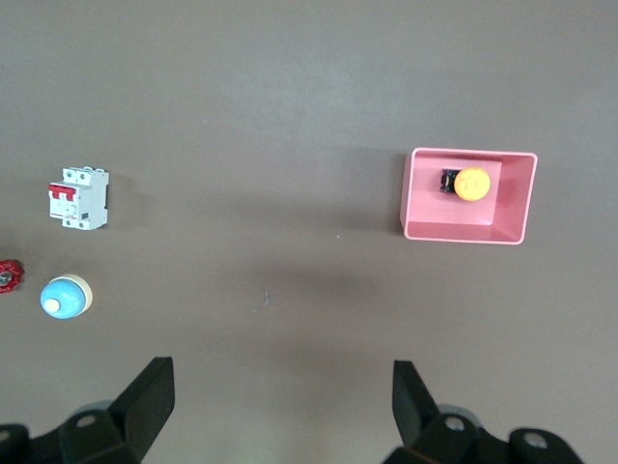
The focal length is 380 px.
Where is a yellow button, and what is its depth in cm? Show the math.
Location: (473, 183)
Edge pixels: (454, 184), (490, 184)
Apparent size = 490 - 454 = 36 px
Real size ~ 4.1 cm
Depth = focal length * real size / apparent size = 380 * 4.1 / 36 = 43.3 cm
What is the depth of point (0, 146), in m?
0.512
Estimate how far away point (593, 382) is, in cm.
56.4
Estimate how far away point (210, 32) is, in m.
0.472
